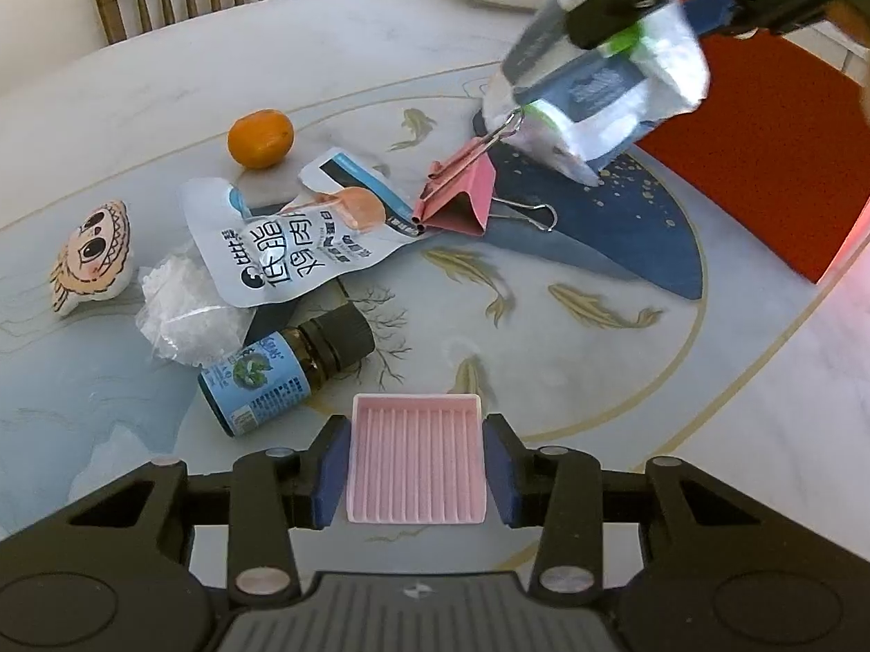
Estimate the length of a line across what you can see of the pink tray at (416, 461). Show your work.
Physical size ≈ 3.8 cm
Edge pixels: (416, 395), (416, 525)
Size in pixels = 525 - 395 = 130 px
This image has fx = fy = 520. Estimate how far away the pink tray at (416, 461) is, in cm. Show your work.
Depth = focal length · physical size / size in pixels = 520 · 3.8 / 130 = 15.2 cm
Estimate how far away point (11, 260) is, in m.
0.23
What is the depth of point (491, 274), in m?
0.22
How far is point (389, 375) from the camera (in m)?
0.19
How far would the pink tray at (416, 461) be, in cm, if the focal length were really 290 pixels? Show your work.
Depth = focal length · physical size / size in pixels = 290 · 3.8 / 130 = 8.5 cm
